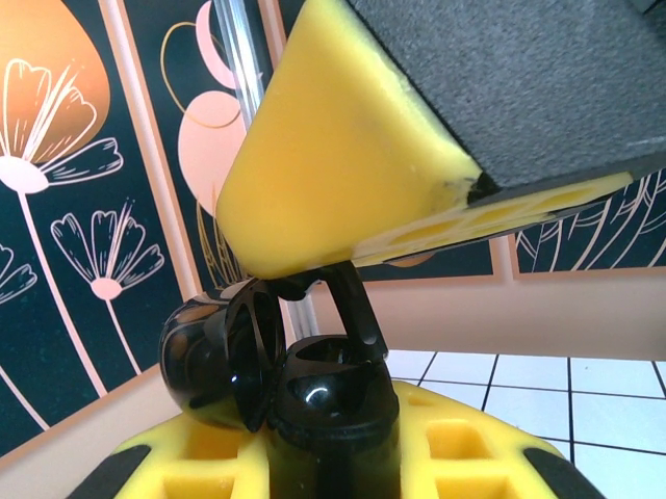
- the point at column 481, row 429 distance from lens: 6.8 centimetres
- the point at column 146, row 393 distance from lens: 59.6 centimetres
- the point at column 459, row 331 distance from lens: 75.8 centimetres
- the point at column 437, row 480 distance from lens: 5.6 centimetres
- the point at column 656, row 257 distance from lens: 58.8 centimetres
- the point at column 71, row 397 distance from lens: 51.0 centimetres
